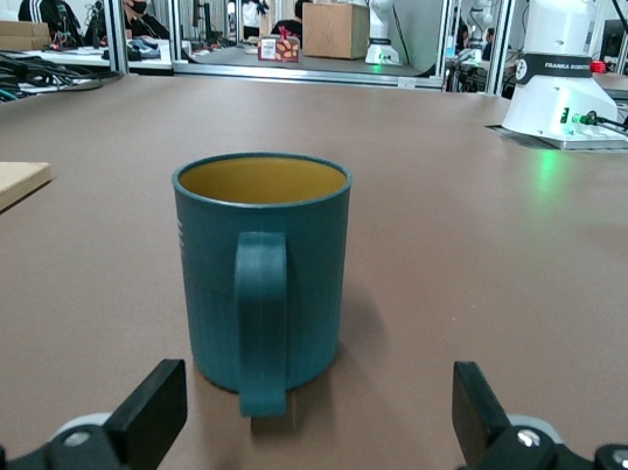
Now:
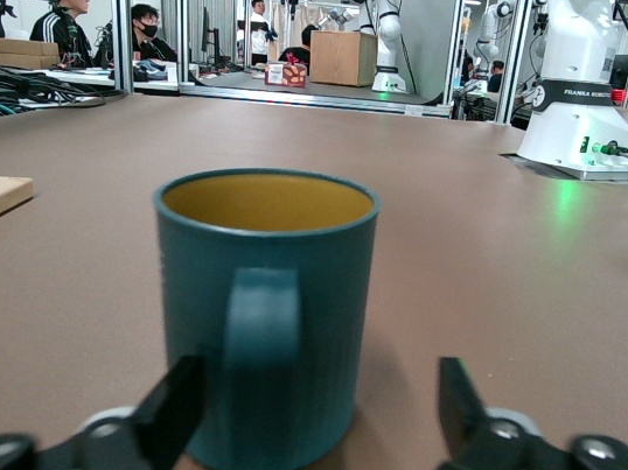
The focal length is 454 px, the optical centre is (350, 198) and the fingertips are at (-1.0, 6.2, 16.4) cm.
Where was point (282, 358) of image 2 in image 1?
[275, 299]
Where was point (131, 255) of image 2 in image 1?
[145, 230]
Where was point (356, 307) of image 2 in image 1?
[335, 262]
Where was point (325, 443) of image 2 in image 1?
[314, 369]
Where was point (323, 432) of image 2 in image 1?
[312, 360]
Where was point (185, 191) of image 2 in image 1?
[196, 173]
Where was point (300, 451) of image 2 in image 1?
[294, 375]
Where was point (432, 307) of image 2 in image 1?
[409, 265]
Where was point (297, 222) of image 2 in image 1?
[285, 195]
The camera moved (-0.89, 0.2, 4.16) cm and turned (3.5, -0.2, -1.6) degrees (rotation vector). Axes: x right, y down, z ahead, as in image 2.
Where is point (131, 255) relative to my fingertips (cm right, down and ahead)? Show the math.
Match in image 1: (145, 230)
Lens distortion: small
Without the rotation = (145, 230) rotated by (-3.5, 0.2, 1.6) degrees = (145, 252)
Parallax in x = 145 − 131 = 14 px
Pixels from centre = 145 − 350 = -205 px
Depth = (focal length × move right − pixels from centre × move ahead) / parallax = (454 × (-0.89) − (-205) × 4.16) / 14 = (-404.06 − (-852.8)) / 14 = 448.74 / 14 = 32.1 cm
Right of the camera = (x − centre x) × depth / focal length = (131 − 350) × 32.1 / 454 = -15.5 cm
Down from the camera = (y − centre y) × depth / focal length = (255 − 198) × 32.1 / 454 = 4.0 cm
From the fingertips = (right, down, depth) − fingertips = (-15.5, 4.0, 32.1) − (-1.0, 6.2, 16.4) = (-14.5, -2.2, 15.7) cm
Is that point where the fingertips would close? no
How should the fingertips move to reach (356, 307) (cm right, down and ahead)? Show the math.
Match in image 1: (335, 262)
Lens distortion: small
Without the rotation = (335, 262) rotated by (-3.5, 0.2, 1.6) degrees = (334, 290)
Parallax in x = 334 − 356 = -22 px
Pixels from centre = 334 − 350 = -16 px
Depth = (focal length × move right − pixels from centre × move ahead) / parallax = (454 × (-0.89) − (-16) × 4.16) / (-22) = (-404.06 − (-66.56)) / (-22) = -337.5 / (-22) = 15.3 cm
Right of the camera = (x − centre x) × depth / focal length = (356 − 350) × 15.3 / 454 = 0.2 cm
Down from the camera = (y − centre y) × depth / focal length = (307 − 198) × 15.3 / 454 = 3.7 cm
From the fingertips = (right, down, depth) − fingertips = (0.2, 3.7, 15.3) − (-1.0, 6.2, 16.4) = (1.2, -2.5, -1.1) cm
Is that point where the fingertips would close? no
